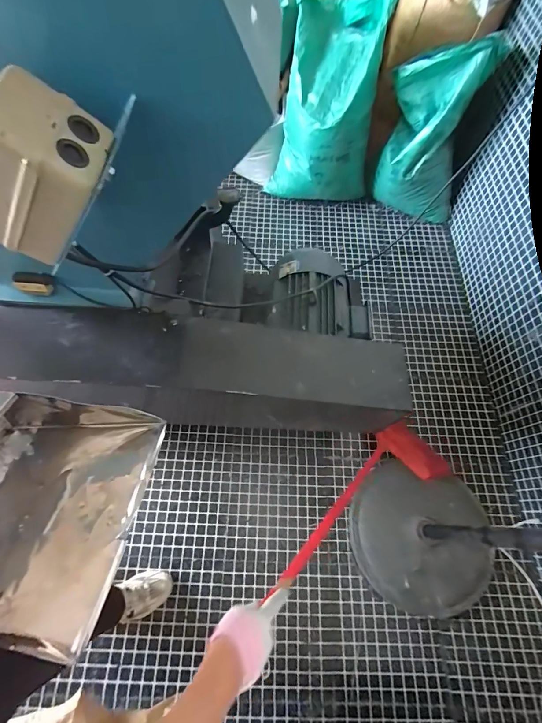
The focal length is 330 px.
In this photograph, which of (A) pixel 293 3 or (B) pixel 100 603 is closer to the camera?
(B) pixel 100 603

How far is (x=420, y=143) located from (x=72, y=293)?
130.7cm

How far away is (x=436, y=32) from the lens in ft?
4.015

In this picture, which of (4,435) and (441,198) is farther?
(441,198)

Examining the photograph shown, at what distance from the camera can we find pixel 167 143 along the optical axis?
0.476 m

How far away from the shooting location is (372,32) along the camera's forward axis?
1156 mm

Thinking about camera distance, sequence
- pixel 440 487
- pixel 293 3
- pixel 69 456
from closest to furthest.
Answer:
pixel 69 456 < pixel 440 487 < pixel 293 3

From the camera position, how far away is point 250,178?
150.9cm

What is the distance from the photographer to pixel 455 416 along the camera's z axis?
3.822ft

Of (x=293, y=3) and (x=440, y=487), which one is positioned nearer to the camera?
(x=440, y=487)

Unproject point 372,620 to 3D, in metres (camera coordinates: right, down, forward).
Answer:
(0.276, 0.702, 0.905)

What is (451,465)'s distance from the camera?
1.080 metres

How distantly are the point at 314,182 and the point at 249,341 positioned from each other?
108.0 centimetres

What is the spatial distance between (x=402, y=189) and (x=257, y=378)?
121.1cm

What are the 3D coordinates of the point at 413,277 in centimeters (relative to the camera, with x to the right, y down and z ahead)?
(60.0, -35.7, 141.0)

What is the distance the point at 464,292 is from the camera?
4.459 ft

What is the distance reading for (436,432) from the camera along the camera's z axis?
1.141m

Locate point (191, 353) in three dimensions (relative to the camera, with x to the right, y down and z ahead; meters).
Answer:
(-0.155, -0.016, 0.644)

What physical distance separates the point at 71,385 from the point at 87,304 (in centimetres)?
16.7

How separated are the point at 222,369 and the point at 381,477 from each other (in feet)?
2.274

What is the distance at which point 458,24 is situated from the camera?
1184 millimetres

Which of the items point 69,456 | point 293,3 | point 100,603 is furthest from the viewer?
point 293,3

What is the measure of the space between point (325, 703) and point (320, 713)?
0.022 meters
